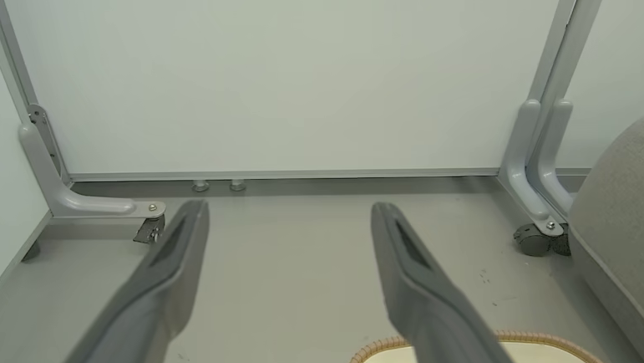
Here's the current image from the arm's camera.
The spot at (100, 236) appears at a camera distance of 775 mm.
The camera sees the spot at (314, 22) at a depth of 715 mm.
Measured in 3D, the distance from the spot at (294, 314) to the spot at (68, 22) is 627 mm.
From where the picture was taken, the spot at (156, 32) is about 688 mm away.
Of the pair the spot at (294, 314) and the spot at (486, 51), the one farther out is the spot at (486, 51).
